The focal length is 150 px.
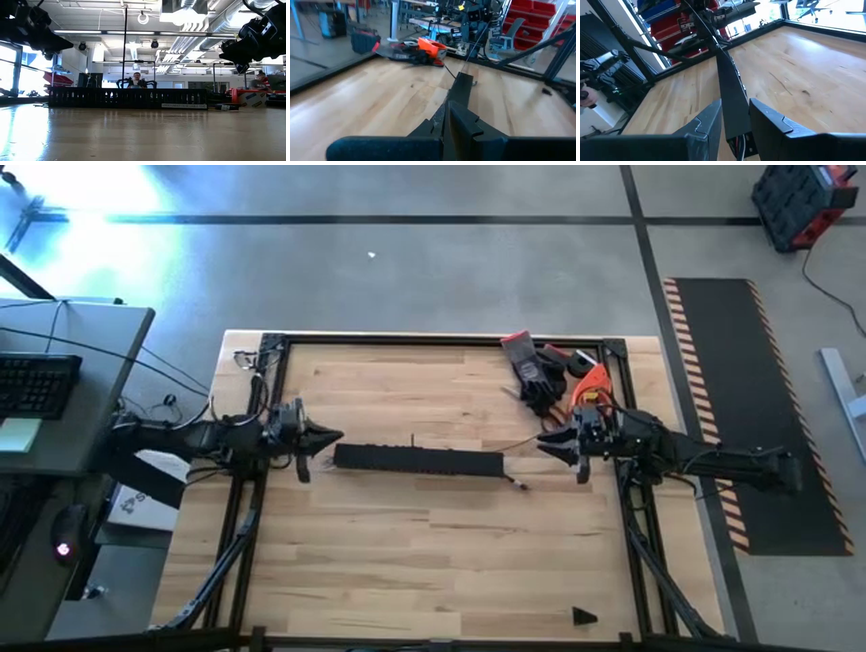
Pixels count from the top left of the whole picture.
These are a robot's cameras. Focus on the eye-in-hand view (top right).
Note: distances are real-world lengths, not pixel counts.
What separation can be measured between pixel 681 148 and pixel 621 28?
30.30 inches

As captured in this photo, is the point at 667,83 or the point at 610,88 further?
the point at 610,88

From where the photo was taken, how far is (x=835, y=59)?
1.086ft

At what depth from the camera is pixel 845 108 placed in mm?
225

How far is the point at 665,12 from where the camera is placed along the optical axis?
2024 millimetres

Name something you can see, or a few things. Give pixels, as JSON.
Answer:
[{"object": "cables", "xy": [741, 146]}]

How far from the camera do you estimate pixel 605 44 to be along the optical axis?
2266mm

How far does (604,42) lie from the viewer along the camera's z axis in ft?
7.41

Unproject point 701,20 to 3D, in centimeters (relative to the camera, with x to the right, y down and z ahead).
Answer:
(-7.6, -20.5, 49.6)

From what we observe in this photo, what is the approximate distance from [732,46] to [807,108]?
0.51 m

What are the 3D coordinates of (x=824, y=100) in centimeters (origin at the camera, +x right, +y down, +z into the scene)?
(17.9, 3.4, 25.4)

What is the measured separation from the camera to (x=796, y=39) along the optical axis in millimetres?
491

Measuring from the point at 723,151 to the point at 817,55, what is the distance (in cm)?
32.9

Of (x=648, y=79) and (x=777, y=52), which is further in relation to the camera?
(x=648, y=79)

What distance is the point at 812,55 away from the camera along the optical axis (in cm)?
38.0

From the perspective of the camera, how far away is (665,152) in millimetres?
35

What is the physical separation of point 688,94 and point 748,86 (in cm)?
20.6

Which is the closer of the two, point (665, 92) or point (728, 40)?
point (665, 92)
